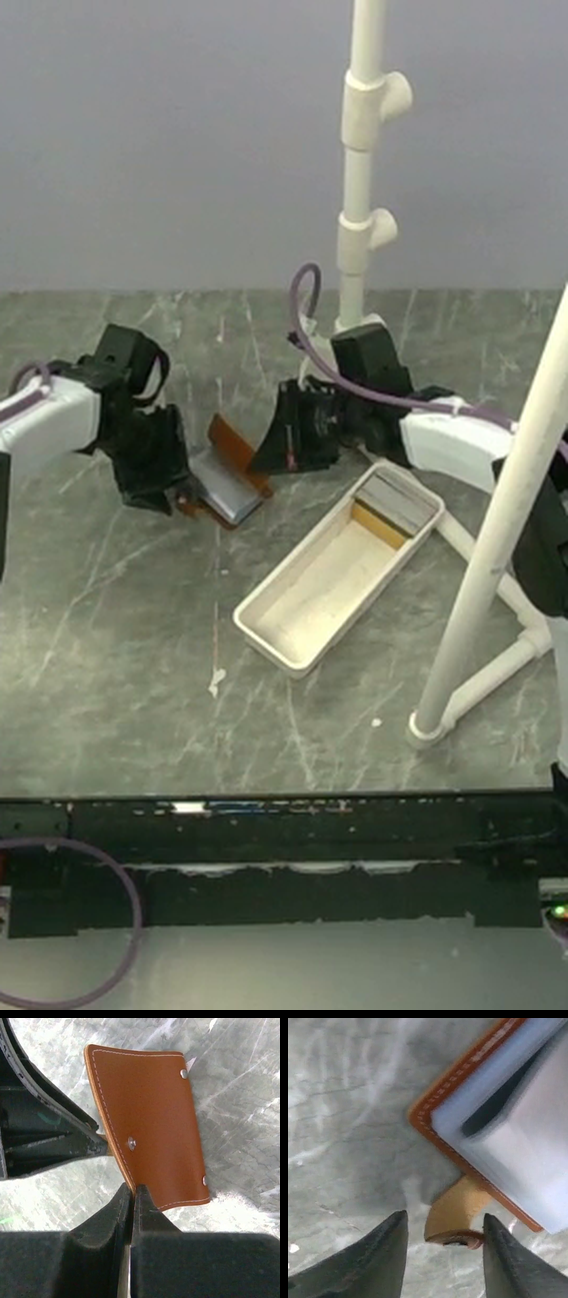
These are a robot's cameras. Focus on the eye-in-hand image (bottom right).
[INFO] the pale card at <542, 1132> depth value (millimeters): 134
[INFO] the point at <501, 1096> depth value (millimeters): 127
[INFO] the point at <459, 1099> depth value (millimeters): 129
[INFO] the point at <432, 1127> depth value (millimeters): 135
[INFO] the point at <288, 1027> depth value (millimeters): 107
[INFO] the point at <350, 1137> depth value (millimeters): 130
